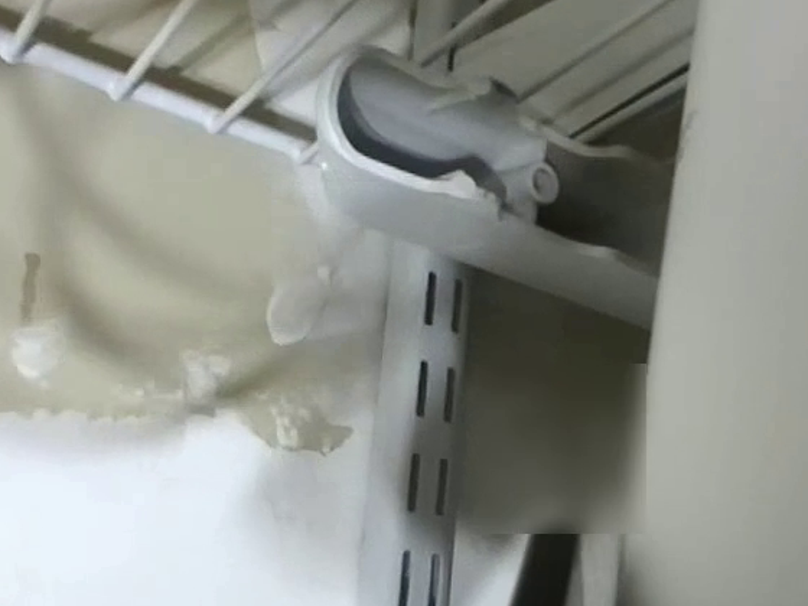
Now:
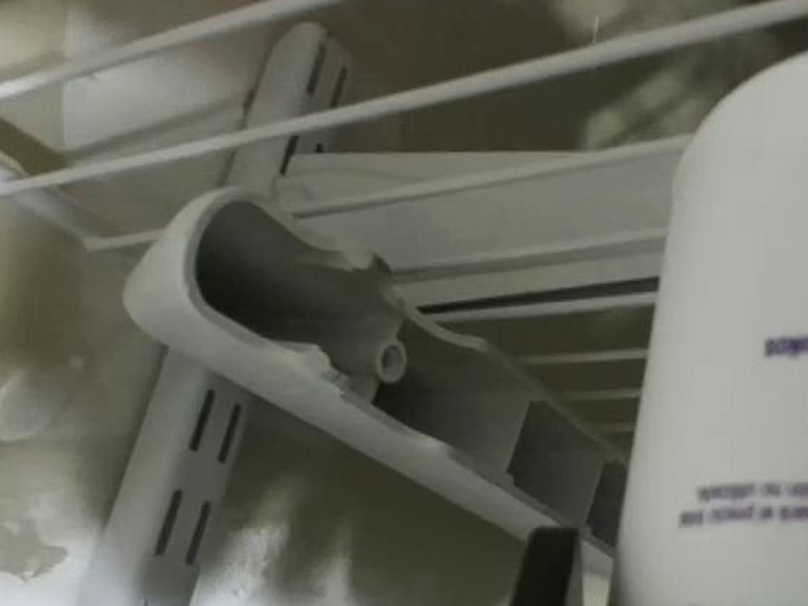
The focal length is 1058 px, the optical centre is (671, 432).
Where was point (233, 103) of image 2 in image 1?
[398, 18]
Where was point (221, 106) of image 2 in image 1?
[388, 22]
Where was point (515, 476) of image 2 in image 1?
hidden
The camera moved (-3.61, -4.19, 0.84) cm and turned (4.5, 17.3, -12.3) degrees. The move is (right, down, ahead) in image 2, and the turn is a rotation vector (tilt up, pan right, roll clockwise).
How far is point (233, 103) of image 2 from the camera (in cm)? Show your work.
Match in image 1: (398, 18)
Lens distortion: small
Corrected for the turn = (398, 18) rotated by (-4.5, -17.3, 12.3) degrees = (135, -20)
Disparity in y = -20 − 103 = -123 px
Pixels from centre = -20 − 432 = -452 px
Depth = (focal length × move down − pixels from centre × move ahead) ÷ disparity = (1058 × (-4.19) − (-452) × 0.84) ÷ (-123) = (-4433.02 − (-379.68)) ÷ (-123) = -4053.34 ÷ (-123) = 33.0 cm
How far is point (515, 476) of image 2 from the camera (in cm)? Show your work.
Match in image 1: hidden, so can't triangulate
Depth ≈ 30.2 cm
